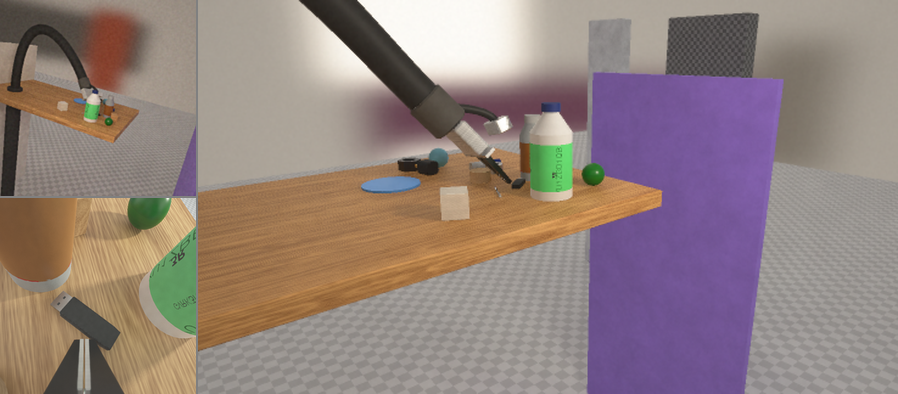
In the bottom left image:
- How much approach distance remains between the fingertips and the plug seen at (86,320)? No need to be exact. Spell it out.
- one centimetre
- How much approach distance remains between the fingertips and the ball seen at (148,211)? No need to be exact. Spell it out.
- seven centimetres
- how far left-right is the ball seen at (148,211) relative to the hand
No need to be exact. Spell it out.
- right: six centimetres
